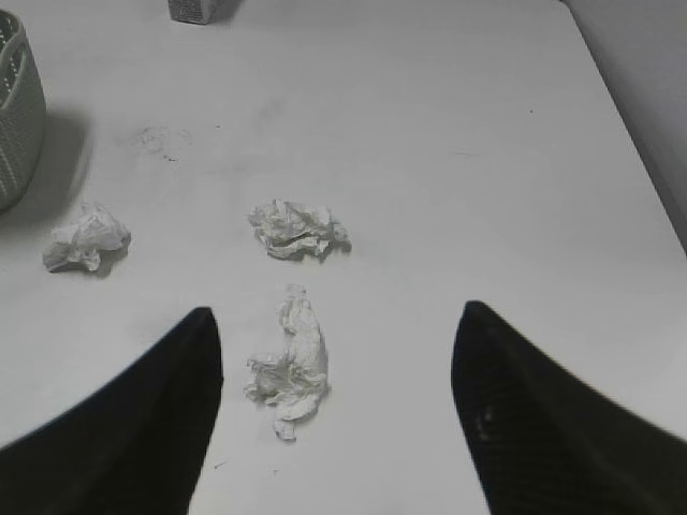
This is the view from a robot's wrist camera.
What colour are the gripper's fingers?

Black.

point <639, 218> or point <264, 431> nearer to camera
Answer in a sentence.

Point <264, 431> is the nearer one.

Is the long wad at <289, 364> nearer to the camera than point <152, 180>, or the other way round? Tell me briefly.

Should be the long wad at <289, 364>.

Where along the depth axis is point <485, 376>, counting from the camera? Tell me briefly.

Around 101 millimeters.

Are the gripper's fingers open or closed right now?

They're open.

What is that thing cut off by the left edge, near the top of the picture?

It looks like a basket or bin with small holes in its side.

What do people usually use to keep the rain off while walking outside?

An umbrella.

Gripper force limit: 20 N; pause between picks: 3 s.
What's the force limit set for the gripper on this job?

The gripper's force limit is 20 N.

